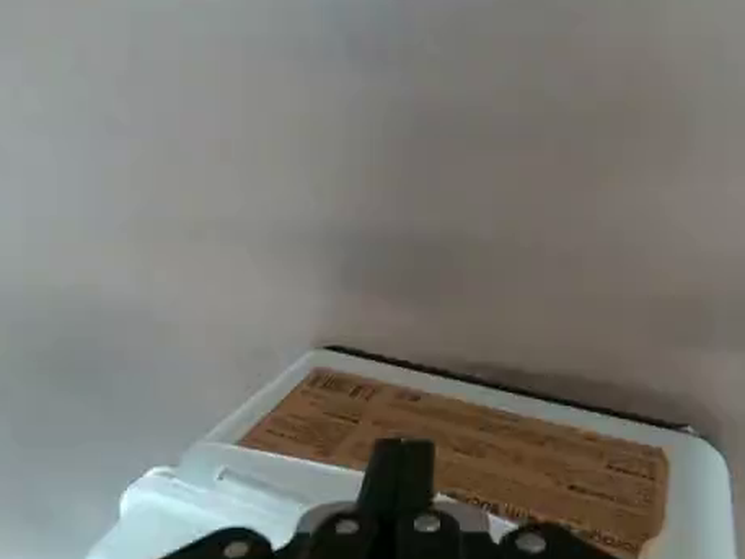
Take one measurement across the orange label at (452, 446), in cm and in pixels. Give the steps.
True span: about 15.4 cm
Edge pixels: (286, 396), (664, 511)
Apparent span = sqrt((664 - 286)^2 + (511 - 396)^2) = 395 px
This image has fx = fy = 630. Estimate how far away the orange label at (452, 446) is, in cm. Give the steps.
Depth = focal length * true span / apparent span = 630 * 15.4 / 395 = 24.6 cm
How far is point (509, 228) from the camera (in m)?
0.256
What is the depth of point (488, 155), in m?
0.247
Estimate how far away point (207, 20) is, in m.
0.271
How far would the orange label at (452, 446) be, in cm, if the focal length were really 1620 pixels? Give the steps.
Depth = focal length * true span / apparent span = 1620 * 15.4 / 395 = 63.2 cm
